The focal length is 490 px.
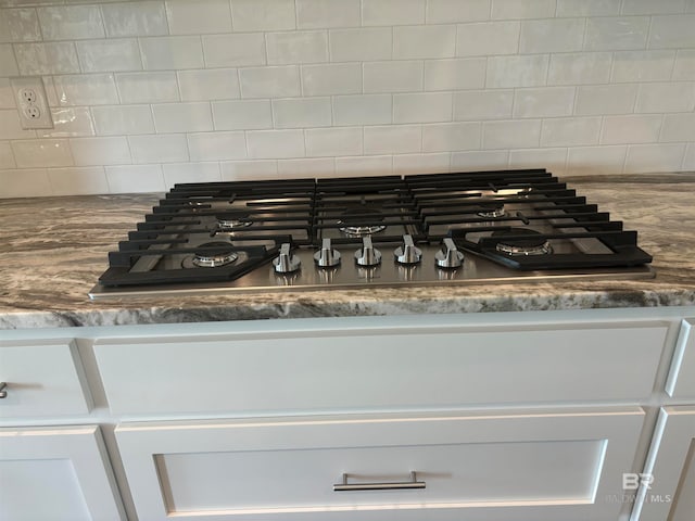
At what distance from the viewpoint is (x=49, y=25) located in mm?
1157

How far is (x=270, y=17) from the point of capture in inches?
45.7

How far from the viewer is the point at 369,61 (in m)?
1.21

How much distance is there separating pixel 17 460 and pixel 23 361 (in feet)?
0.75

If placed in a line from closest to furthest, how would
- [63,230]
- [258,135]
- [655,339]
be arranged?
[655,339] < [63,230] < [258,135]

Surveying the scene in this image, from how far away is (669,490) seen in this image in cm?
92

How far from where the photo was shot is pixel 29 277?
86 centimetres

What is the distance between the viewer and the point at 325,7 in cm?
116

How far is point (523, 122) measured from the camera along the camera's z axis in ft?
4.17

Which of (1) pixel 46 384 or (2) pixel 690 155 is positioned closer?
(1) pixel 46 384

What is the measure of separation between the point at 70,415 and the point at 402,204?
0.74m

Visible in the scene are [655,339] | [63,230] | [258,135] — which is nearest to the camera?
[655,339]

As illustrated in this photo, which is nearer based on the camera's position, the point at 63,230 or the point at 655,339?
the point at 655,339

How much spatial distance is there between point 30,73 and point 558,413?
1382mm

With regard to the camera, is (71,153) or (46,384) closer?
(46,384)

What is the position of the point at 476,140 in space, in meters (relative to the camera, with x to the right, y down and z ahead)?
(0.34, -0.31, 1.29)

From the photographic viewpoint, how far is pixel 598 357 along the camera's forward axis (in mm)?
804

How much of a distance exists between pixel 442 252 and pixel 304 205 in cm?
37

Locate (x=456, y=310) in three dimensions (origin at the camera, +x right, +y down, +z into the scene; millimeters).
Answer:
(167, 77, 757)

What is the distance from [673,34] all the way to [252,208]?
1.08 meters

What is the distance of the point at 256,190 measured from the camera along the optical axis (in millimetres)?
1197

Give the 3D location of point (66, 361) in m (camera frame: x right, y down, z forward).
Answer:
(-0.45, 0.16, 0.79)

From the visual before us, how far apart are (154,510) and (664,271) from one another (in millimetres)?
994
